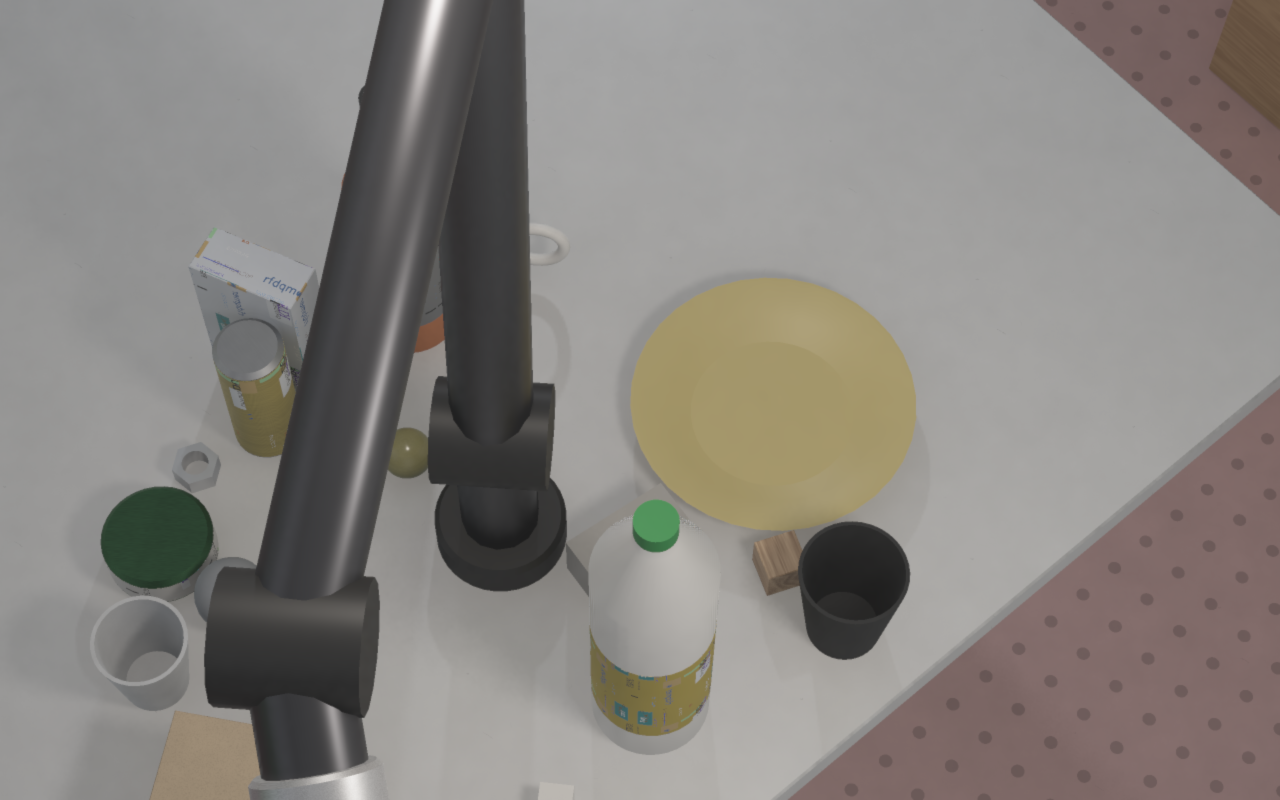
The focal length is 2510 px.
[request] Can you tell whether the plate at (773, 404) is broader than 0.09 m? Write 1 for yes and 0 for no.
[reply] 1
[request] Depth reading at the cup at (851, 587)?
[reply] roughly 1.90 m
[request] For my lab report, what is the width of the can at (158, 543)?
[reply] roughly 0.08 m
